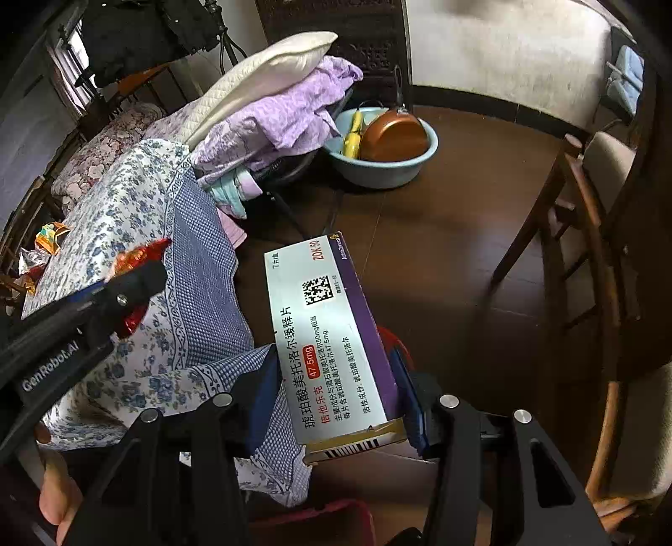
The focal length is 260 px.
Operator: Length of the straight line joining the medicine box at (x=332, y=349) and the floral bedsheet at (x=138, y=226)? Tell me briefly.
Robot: About 348 mm apart.
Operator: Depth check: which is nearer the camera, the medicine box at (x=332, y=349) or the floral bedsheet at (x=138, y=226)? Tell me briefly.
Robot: The medicine box, I think.
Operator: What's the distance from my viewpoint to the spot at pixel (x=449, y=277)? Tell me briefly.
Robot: Looks like 647 mm.
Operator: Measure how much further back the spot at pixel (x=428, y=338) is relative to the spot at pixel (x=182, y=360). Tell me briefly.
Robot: It's 325 mm farther away.
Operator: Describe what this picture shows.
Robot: A gripper holds a white and purple medicine box in a room with a dark tiled floor, a blue floral cloth and bedding on the left, a basin holding a brown pan at the back, and wooden chairs on the right.
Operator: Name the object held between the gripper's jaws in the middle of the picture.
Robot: A white and purple medicine box.
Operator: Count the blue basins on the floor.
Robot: There is one blue basin on the floor.
